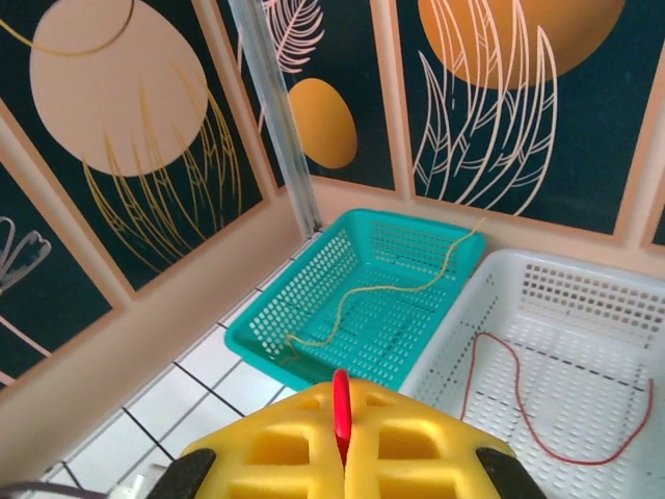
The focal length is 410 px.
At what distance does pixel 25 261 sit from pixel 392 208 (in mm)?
596

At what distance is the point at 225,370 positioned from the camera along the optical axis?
2.171 feet

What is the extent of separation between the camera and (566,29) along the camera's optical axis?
0.452 metres

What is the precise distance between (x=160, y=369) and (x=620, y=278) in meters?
0.700

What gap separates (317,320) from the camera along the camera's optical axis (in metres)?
0.694

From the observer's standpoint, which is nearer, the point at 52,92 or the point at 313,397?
the point at 313,397

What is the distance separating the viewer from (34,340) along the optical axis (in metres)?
0.591

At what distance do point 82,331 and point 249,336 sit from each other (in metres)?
0.275

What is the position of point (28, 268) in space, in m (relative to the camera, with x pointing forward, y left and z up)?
(0.563, 0.421, -0.021)

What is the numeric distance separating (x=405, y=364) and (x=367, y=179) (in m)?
0.405

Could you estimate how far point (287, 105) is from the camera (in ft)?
2.612

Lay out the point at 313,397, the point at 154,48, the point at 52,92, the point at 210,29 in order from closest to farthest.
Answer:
the point at 313,397
the point at 52,92
the point at 154,48
the point at 210,29

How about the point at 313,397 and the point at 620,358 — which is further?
the point at 620,358

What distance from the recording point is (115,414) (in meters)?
0.642

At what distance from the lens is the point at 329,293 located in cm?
73.1

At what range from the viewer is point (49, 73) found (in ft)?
1.716

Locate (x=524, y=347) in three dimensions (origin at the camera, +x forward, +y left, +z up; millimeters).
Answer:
(574, -270, -132)
